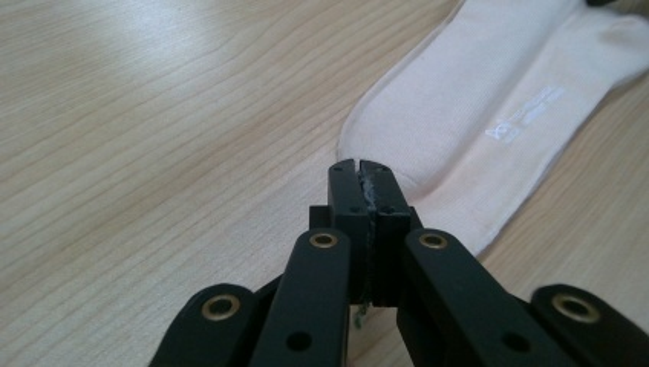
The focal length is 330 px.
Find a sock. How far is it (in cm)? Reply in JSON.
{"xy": [467, 120], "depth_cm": 13.0}
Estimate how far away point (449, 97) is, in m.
0.137
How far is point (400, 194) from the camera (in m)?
0.086
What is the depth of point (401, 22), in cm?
17.4
